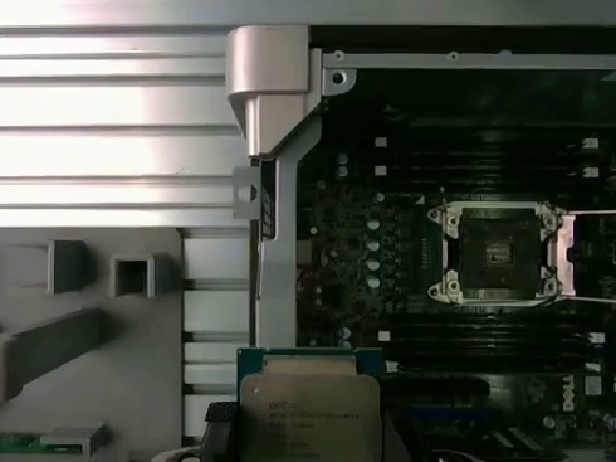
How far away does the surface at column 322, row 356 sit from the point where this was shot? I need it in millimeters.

160

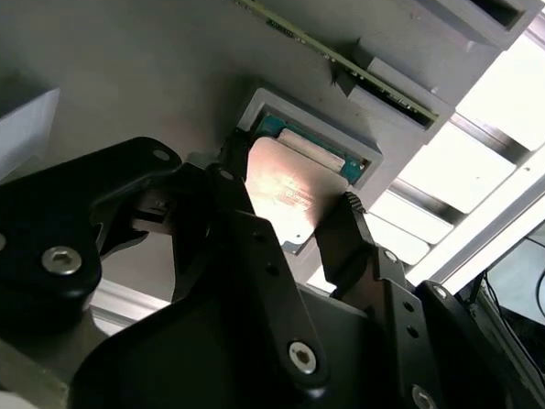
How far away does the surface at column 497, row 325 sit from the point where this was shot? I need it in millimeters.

1053

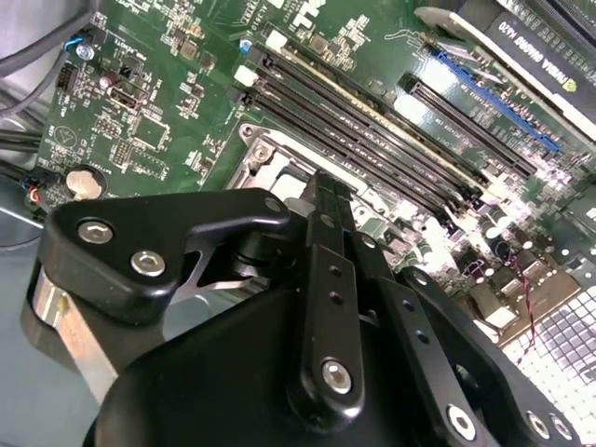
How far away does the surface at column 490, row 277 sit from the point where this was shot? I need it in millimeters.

256

